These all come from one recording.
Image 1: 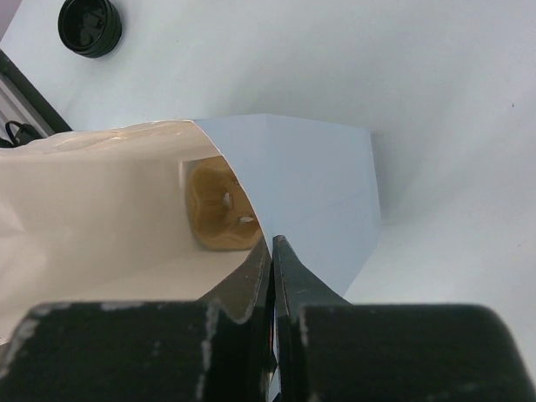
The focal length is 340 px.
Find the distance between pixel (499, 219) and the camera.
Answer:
33.8 cm
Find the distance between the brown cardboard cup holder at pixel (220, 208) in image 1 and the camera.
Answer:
36.7 cm
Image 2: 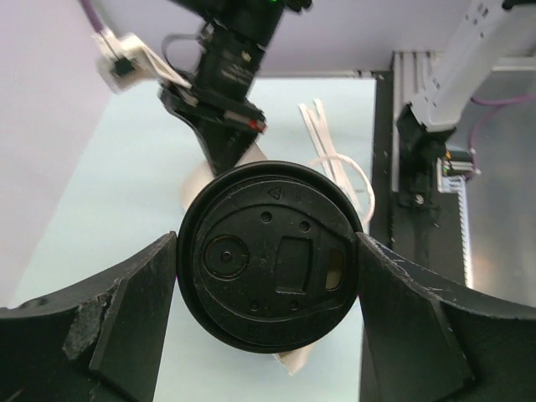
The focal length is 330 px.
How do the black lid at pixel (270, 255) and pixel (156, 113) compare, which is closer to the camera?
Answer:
the black lid at pixel (270, 255)
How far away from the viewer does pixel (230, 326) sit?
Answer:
13.7 cm
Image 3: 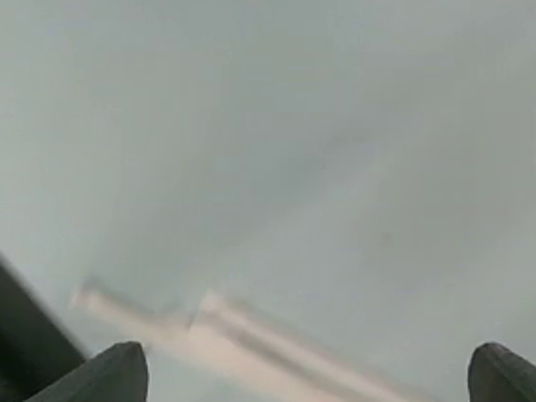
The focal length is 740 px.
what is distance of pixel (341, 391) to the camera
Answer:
40.4 cm
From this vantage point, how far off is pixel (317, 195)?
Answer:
39.4 cm
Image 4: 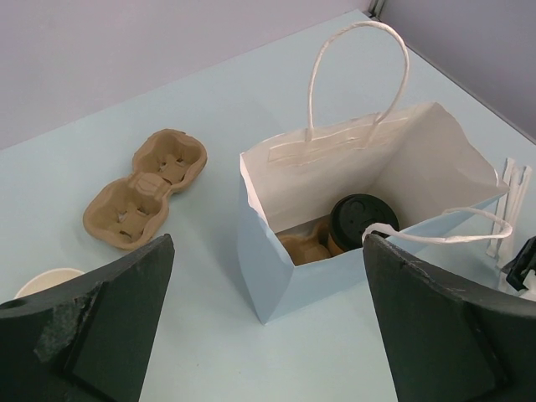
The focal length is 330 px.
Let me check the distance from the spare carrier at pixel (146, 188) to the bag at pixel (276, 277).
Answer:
29.4 cm
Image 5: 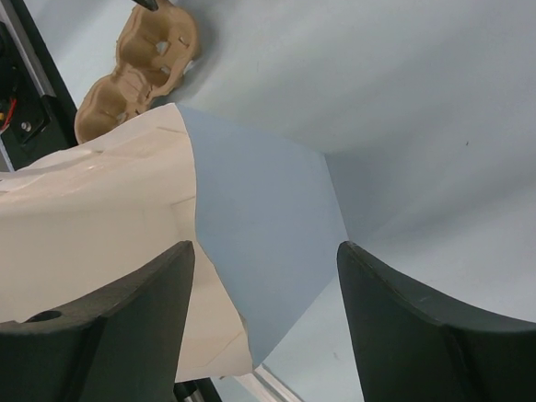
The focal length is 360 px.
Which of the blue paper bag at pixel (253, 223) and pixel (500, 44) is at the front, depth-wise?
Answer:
the blue paper bag at pixel (253, 223)
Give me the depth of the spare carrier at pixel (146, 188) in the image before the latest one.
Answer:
49.1 cm
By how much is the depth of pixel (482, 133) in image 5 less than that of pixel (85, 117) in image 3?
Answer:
5.4 cm
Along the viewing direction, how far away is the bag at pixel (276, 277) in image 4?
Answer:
28.5 cm
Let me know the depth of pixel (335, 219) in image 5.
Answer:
34.7 cm
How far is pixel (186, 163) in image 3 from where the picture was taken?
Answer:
39.2 cm
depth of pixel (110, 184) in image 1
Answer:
28.1 cm
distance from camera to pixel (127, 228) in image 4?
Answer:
49.7 cm
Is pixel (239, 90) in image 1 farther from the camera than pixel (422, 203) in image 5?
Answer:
yes
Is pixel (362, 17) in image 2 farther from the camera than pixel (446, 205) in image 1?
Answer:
yes
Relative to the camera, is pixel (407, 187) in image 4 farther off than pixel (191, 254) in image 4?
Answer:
no
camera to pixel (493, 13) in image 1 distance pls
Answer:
34.1 cm
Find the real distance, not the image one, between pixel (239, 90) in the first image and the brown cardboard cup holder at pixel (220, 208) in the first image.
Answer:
17.1 cm
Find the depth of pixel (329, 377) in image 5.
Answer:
39.3 cm
